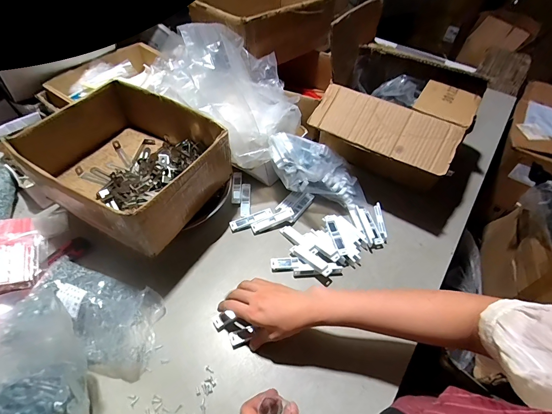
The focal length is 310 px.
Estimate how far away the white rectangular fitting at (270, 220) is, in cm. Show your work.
Edges: (252, 230), (294, 212)
Actual size ≈ 9.9 cm
Size in the image = √((294 − 252)² + (230 − 212)²) = 46 px
Depth = focal length × actual size ÷ size in the image = 310 × 9.9 ÷ 46 = 66.7 cm
